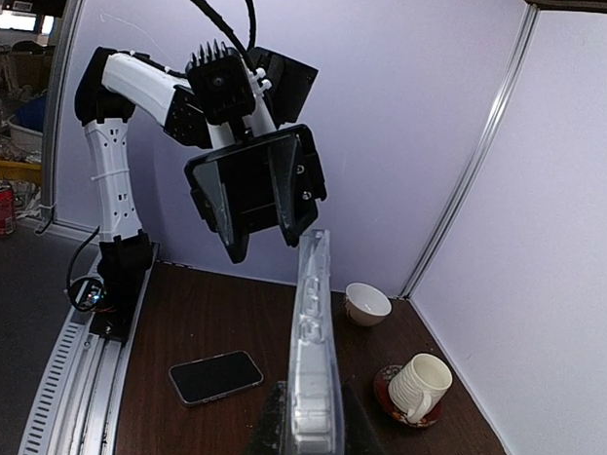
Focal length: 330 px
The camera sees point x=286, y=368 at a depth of 56.6 centimeters.
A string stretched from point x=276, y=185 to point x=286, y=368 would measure 46.7 centimeters.
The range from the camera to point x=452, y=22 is 61.9 centimeters.
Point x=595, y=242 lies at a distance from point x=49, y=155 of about 114.4 centimeters.
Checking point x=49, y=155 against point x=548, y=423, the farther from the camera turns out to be point x=49, y=155.
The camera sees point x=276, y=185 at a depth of 19.4 centimeters.
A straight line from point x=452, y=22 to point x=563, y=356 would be 76.6 centimeters long.
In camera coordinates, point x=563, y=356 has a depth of 47.5 centimeters.
